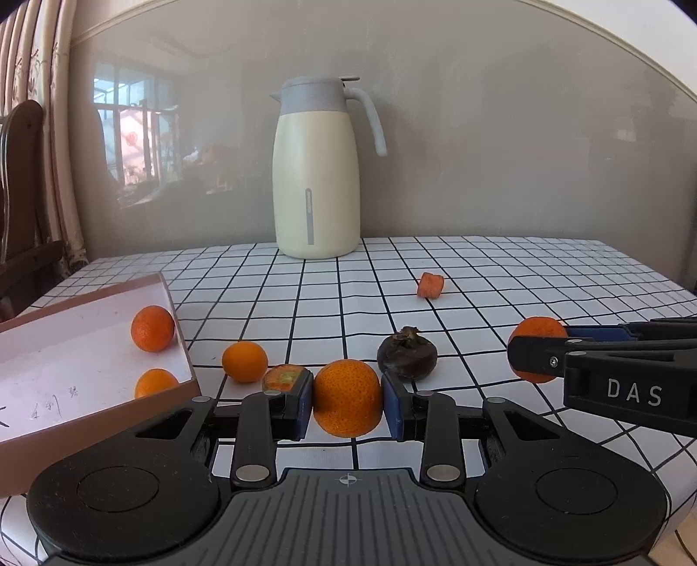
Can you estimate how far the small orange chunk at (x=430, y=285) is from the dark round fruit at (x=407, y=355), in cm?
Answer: 13.7 centimeters
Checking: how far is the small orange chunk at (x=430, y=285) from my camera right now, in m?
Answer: 0.335 meters
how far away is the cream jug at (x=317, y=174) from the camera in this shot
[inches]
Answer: 16.4 inches
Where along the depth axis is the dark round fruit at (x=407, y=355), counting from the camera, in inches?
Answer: 8.5 inches
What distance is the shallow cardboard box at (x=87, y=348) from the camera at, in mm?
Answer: 250 millimeters
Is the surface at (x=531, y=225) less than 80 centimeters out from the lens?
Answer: yes
